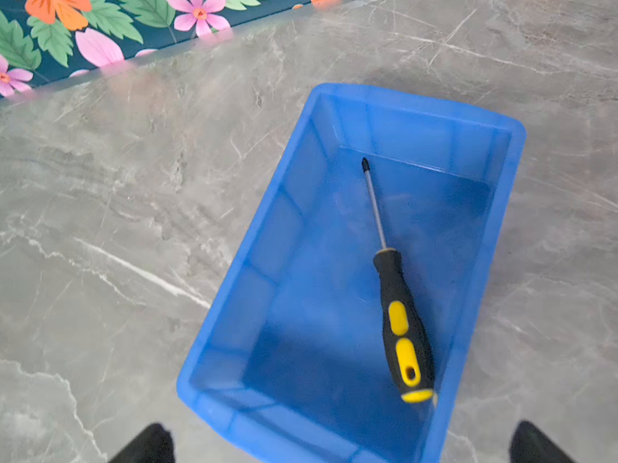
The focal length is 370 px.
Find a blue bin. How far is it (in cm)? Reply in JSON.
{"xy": [284, 377], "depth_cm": 24.1}
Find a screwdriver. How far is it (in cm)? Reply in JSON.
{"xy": [406, 340], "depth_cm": 20.8}
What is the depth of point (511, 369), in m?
0.217
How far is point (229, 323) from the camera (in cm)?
21.6
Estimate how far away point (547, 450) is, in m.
0.080
